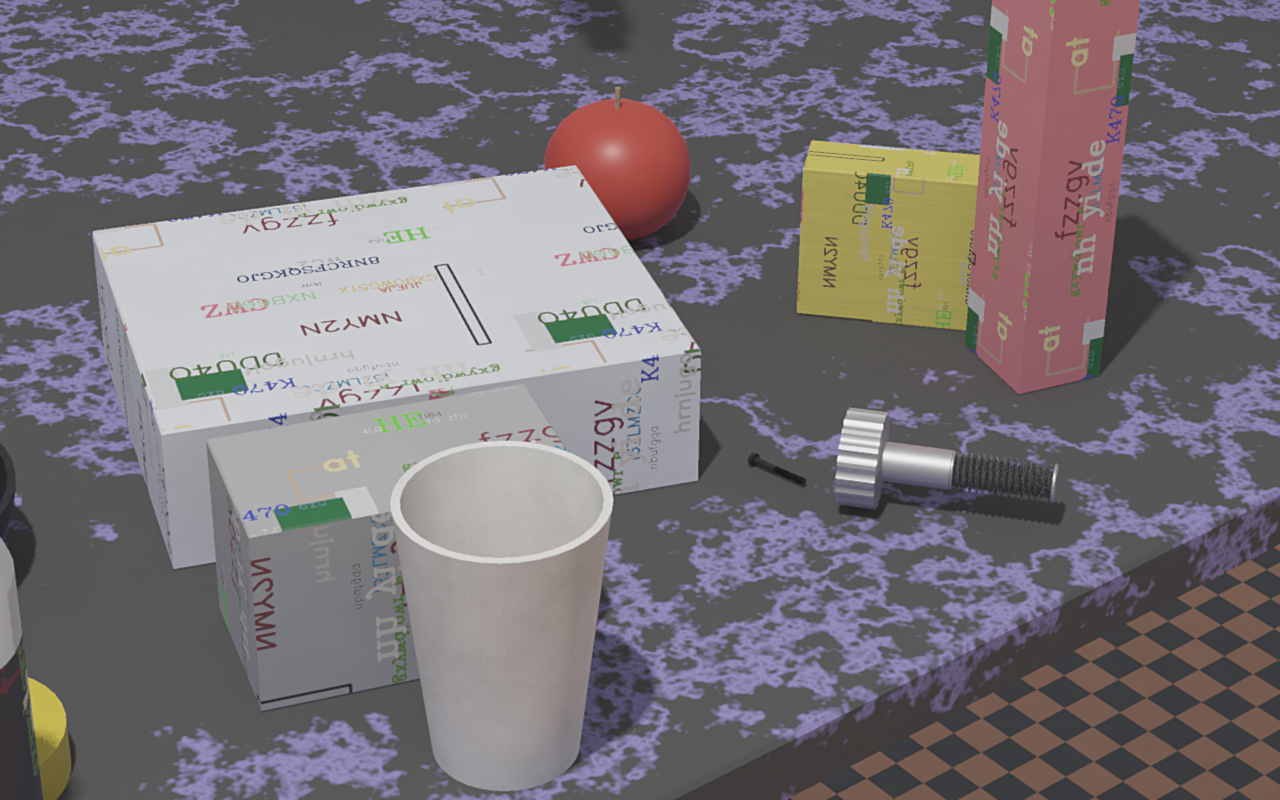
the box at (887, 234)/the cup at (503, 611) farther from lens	box
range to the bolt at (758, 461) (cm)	115
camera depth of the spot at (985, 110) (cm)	118
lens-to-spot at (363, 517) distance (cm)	98
